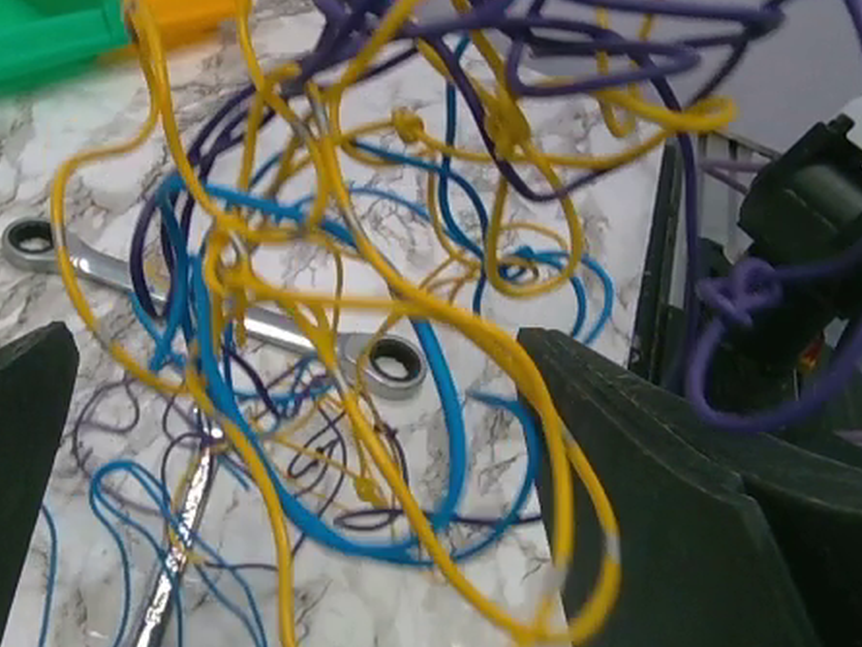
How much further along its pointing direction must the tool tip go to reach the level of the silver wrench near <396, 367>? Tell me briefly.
134 mm in the pointing direction.
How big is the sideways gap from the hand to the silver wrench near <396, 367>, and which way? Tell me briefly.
Maybe 42 mm right.
